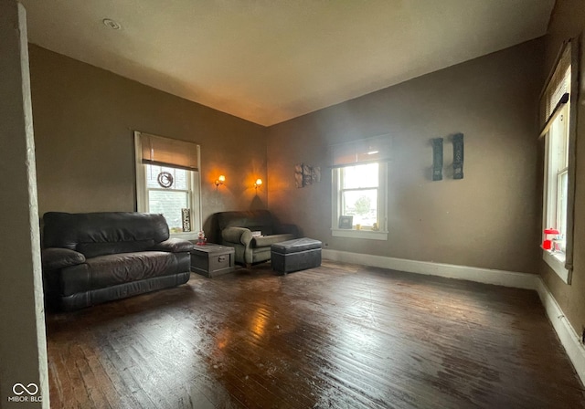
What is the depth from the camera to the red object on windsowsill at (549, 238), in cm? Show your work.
Opposite edges: (551, 227), (551, 251)
Physical size across the view ≈ 23.5 cm
Size in pixels = 251 − 227 = 24 px
Focal length ≈ 240 px
Distance = focal length × physical size / size in pixels = 240 × 23.5 / 24 = 235.0 cm
